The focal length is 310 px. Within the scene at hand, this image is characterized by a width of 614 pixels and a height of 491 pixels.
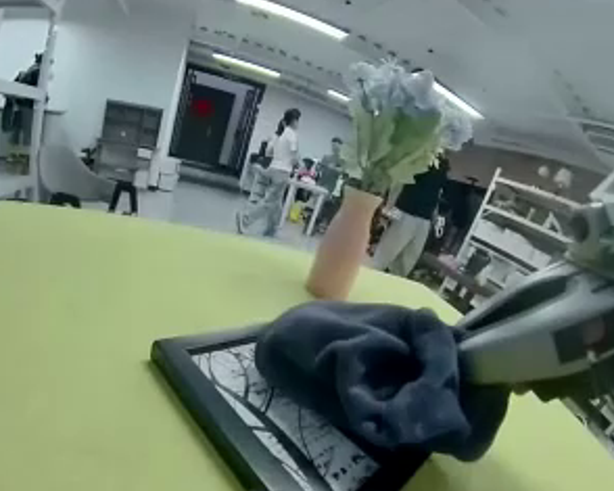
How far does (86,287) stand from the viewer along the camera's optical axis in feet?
0.75

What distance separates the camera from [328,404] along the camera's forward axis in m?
0.17

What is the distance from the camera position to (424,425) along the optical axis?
14.9 cm

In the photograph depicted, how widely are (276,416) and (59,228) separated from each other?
363mm

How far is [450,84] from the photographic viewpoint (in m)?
4.44

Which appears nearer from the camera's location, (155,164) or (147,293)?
(147,293)

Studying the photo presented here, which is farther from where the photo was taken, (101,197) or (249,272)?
(101,197)

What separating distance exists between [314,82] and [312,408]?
604.8 centimetres

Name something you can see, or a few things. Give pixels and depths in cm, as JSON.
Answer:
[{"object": "cloth", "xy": [385, 377], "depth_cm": 17.3}]

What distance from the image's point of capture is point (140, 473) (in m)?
0.10

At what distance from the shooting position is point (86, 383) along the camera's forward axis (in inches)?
5.22

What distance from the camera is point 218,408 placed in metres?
0.15

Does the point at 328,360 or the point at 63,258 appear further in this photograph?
the point at 63,258

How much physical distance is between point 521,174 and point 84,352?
5.61 meters

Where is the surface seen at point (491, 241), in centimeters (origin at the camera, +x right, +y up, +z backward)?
(247.1, 15.5, -414.0)

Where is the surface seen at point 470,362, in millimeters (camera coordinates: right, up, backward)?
(92, -58, -158)

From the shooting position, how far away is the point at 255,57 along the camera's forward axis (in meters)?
5.15

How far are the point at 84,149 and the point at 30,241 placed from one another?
5114 millimetres
